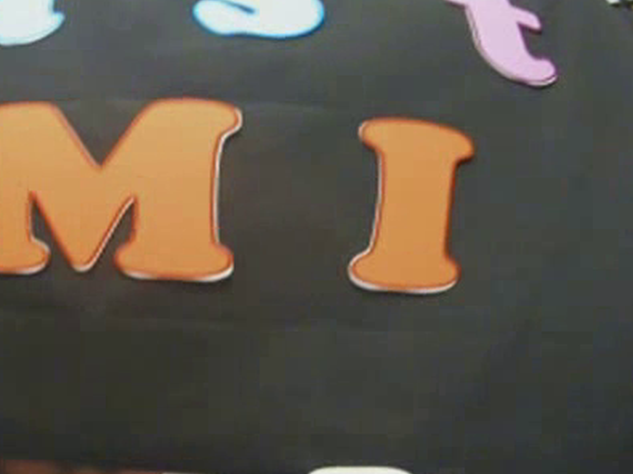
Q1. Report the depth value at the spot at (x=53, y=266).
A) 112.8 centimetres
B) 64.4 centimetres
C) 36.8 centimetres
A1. B

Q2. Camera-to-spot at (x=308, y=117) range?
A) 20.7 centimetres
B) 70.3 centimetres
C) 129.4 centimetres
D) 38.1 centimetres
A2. B

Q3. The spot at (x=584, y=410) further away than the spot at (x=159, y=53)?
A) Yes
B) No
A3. A

